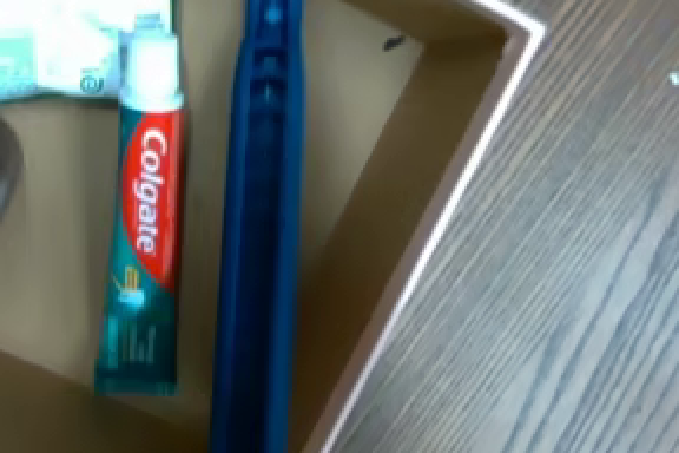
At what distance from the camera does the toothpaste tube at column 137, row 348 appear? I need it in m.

0.295 meters.

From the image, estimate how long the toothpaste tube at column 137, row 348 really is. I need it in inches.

5.5 inches.

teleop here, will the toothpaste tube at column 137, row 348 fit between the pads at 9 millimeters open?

No.

